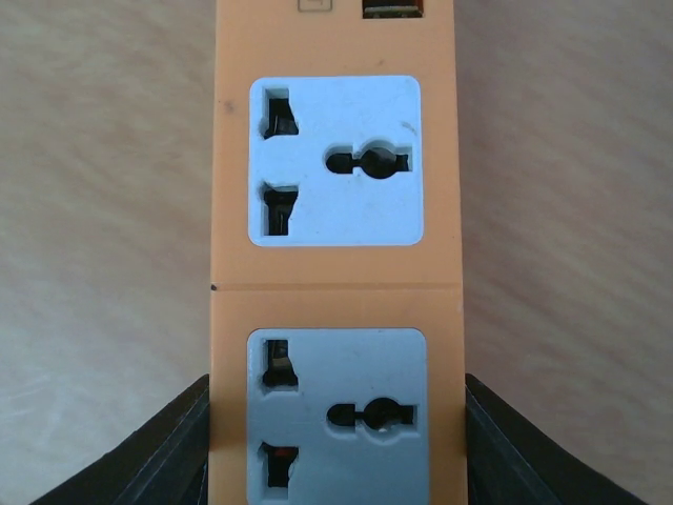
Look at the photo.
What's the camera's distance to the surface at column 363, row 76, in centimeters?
Estimated at 8.1 cm.
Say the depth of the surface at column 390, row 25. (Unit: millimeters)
82 mm.
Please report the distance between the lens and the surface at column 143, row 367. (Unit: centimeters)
Its depth is about 10.9 cm.
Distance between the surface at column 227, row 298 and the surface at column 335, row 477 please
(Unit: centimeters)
That's roughly 3.8 cm.
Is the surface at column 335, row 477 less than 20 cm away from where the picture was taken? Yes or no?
yes
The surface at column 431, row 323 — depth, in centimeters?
Its depth is about 7.6 cm.
